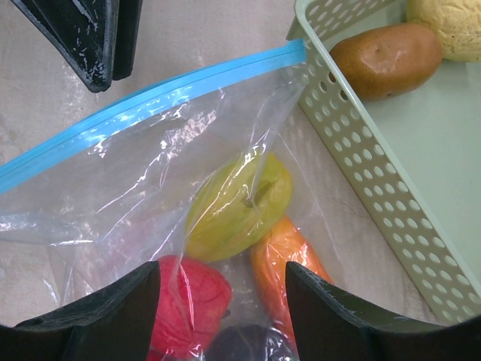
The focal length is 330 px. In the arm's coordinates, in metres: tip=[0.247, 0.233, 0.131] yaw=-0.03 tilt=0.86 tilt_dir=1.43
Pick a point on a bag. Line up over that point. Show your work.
Bag: at (207, 171)
Going straight down, the gripper lands at: (207, 250)
Gap right in the image ≈ -0.002 m
Gap up in the image ≈ 0.053 m
Image right, in the arm's axes = (cos(yaw), sin(yaw)) = (cos(-0.03), sin(-0.03)) = (1.000, -0.030)
Image up, in the arm's axes = (-sin(yaw), cos(yaw)) = (0.030, 1.000)
Move = gap right × image right + gap up × image up = -0.002 × (1.000, -0.030) + 0.053 × (0.030, 1.000) = (0.000, 0.053) m
Goal = tip + move = (0.247, 0.233) + (0.000, 0.053) = (0.247, 0.286) m
Length of the move = √(0.000² + 0.053²) = 0.053 m
Lined up already (within 0.02 m)? 0.053 ≥ 0.02, so no
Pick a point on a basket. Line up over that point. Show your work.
Basket: at (419, 146)
Going straight down, the gripper lands at: (207, 250)
Gap right in the image ≈ 0.199 m
Gap up in the image ≈ 0.089 m
Image right, in the arm's axes = (cos(yaw), sin(yaw)) = (cos(-0.03), sin(-0.03)) = (1.000, -0.030)
Image up, in the arm's axes = (-sin(yaw), cos(yaw)) = (0.030, 1.000)
Move = gap right × image right + gap up × image up = 0.199 × (1.000, -0.030) + 0.089 × (0.030, 1.000) = (0.202, 0.083) m
Goal = tip + move = (0.247, 0.233) + (0.202, 0.083) = (0.449, 0.316) m
Length of the move = √(0.202² + 0.083²) = 0.218 m
Lined up already (within 0.02 m)? 0.218 ≥ 0.02, so no
